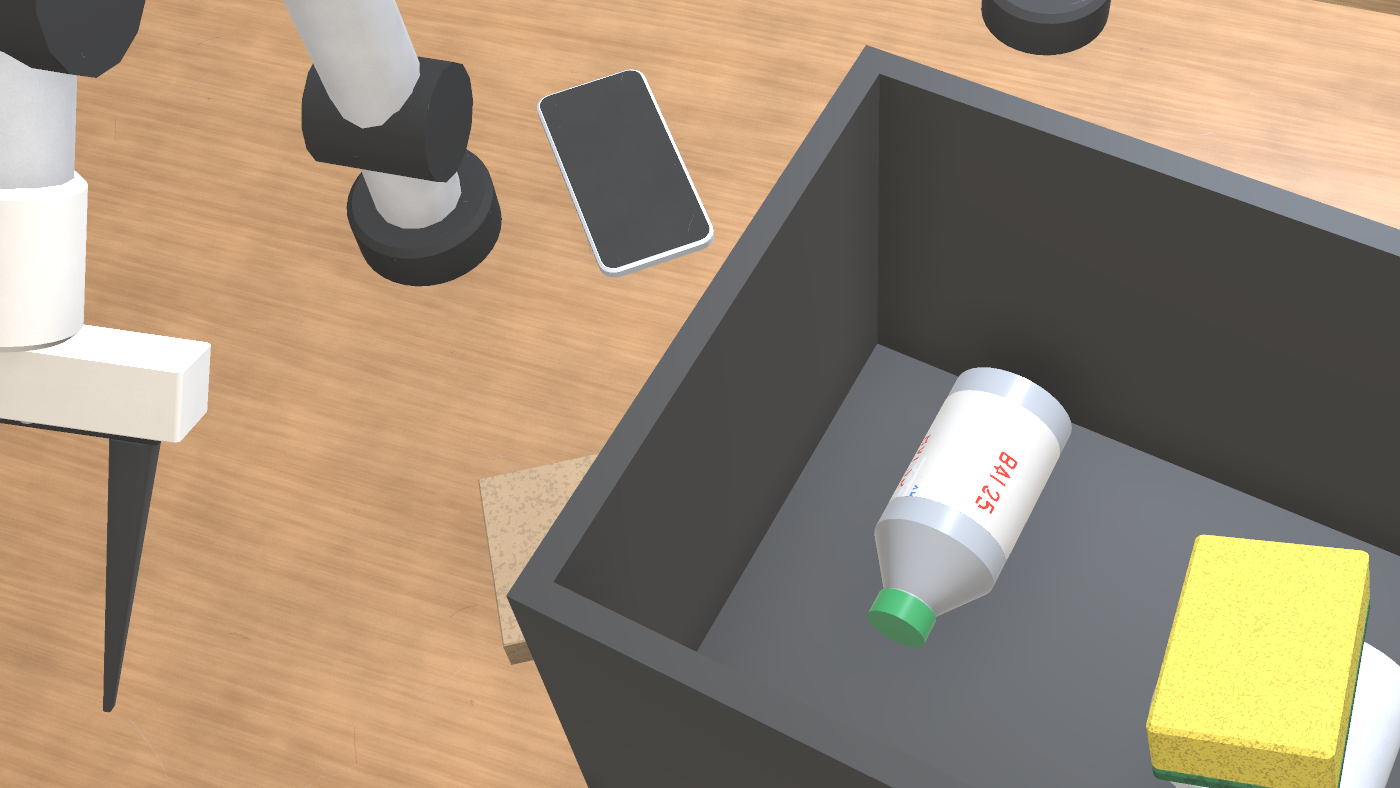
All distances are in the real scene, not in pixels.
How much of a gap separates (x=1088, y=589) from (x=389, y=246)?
422mm

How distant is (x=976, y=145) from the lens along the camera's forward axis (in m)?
0.756

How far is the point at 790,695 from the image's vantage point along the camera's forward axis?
2.733ft

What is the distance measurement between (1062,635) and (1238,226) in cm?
23.1

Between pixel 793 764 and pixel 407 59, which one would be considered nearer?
pixel 793 764

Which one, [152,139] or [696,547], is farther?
[152,139]

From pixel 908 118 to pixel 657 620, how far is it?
0.826 feet

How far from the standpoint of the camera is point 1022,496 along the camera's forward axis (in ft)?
2.707

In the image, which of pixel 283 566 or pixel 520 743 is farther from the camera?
pixel 283 566

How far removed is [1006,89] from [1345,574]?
41.7 cm

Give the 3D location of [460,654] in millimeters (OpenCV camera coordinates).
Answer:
(-121, 131, 862)

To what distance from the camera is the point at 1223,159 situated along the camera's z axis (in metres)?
0.984

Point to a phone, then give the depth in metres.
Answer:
(624, 173), 1.005 metres

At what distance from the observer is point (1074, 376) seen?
863mm

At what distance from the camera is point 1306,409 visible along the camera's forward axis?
0.788 m

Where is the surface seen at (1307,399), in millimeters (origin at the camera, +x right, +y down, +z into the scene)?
(278, 3, 782)

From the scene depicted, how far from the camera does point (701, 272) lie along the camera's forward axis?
3.193 ft

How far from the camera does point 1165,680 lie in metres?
0.691
